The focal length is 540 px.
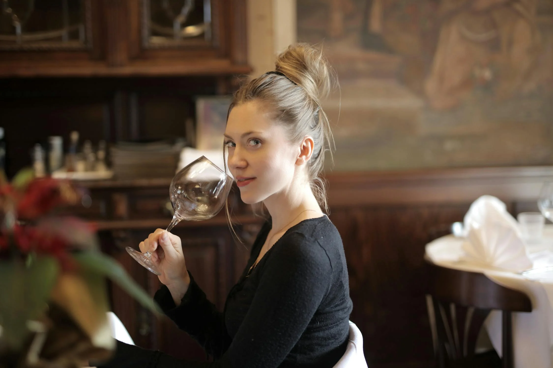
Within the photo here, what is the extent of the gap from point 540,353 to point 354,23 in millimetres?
1736

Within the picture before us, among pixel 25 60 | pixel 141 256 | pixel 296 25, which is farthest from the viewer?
pixel 296 25

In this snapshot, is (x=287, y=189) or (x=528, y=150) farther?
(x=528, y=150)

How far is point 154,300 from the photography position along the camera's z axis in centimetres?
128

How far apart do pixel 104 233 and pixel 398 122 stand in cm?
150

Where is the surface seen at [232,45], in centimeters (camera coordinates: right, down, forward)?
(-18, -58, 225)

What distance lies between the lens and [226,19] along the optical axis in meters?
2.25

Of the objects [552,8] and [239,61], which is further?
[552,8]

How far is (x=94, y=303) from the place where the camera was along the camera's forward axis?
47cm

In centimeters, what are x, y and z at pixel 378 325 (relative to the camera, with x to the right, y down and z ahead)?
(52, 73, 274)

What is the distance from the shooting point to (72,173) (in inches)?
90.4

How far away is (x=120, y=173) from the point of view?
7.40 ft

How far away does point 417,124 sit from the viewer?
2.71 meters

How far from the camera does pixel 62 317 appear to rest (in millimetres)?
502

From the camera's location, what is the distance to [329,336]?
1073mm

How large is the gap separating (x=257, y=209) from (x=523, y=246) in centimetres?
97

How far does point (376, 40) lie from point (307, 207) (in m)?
1.67

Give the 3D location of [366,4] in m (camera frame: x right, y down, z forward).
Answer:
(0.44, -0.88, 2.62)

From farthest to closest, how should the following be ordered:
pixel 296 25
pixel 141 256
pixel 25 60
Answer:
pixel 296 25
pixel 25 60
pixel 141 256

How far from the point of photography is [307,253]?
0.98 meters

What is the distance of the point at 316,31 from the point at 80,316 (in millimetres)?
2346

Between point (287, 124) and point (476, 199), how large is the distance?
178cm

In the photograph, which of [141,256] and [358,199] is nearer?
[141,256]
